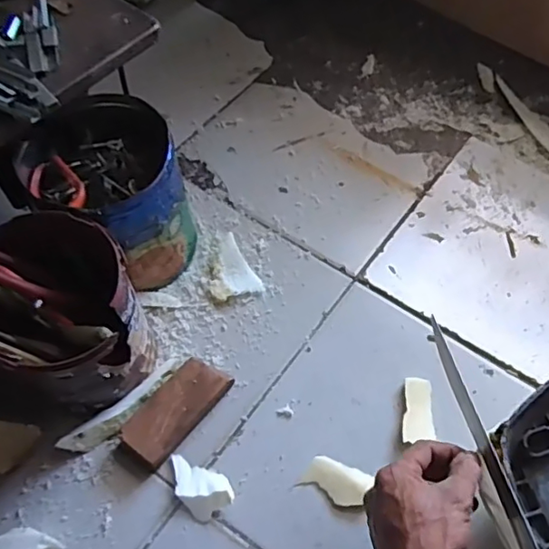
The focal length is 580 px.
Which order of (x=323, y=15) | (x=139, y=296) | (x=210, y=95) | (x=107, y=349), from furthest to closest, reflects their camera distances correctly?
(x=323, y=15), (x=210, y=95), (x=139, y=296), (x=107, y=349)

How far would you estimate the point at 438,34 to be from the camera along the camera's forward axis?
0.90 meters

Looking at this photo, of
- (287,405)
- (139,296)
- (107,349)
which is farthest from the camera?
(139,296)

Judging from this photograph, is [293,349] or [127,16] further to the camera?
[293,349]

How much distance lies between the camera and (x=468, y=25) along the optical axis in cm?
89.4

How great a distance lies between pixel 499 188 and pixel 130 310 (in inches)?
19.18

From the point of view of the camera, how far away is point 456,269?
2.186 feet

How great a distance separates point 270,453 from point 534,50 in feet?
2.33

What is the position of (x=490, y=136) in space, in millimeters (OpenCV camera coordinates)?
(303, -191, 796)

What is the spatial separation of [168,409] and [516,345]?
0.38m

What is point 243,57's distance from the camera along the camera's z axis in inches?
34.14

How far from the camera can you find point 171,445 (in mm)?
548

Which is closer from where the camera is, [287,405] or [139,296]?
[287,405]

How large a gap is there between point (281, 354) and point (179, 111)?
1.260 feet

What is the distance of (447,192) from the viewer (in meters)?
0.73

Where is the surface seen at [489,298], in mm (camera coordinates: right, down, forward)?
(249, 28, 643)

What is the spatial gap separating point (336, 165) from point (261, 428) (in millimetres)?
363

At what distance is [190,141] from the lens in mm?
783

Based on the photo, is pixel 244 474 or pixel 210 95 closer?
pixel 244 474

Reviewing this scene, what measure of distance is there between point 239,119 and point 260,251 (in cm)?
21.9

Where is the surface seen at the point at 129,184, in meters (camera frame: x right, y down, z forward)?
(-0.144, -0.089, 0.605)

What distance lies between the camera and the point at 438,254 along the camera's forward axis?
2.231 ft

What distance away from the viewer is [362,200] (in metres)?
0.73
